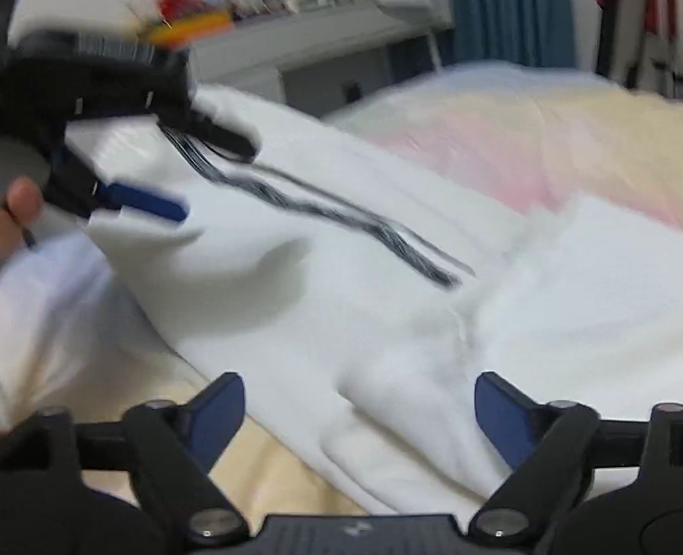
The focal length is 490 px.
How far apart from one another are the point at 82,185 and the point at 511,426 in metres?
0.198

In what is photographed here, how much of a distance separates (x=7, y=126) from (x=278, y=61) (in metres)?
1.536

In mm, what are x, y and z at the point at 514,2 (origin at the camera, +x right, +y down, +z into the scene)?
(665, -1076, 1629)

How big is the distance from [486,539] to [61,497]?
0.058m

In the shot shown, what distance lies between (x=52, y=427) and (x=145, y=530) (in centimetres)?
3.5

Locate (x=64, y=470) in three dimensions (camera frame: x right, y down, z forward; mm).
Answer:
(-44, 30, 65)

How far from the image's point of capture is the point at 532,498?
0.202 feet

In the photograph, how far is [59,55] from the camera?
0.153 m

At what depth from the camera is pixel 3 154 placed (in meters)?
0.170

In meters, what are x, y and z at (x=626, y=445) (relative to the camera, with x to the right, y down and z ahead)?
(0.054, 0.032, 0.079)

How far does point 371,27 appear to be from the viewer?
1.758 metres

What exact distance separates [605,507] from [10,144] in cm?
23.0

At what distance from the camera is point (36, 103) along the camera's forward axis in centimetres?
16.6

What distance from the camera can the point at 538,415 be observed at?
9.6cm

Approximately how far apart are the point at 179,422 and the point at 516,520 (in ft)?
0.220

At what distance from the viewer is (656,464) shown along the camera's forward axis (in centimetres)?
6.4

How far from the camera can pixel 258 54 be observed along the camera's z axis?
4.919 ft

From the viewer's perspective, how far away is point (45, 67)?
15.4 centimetres
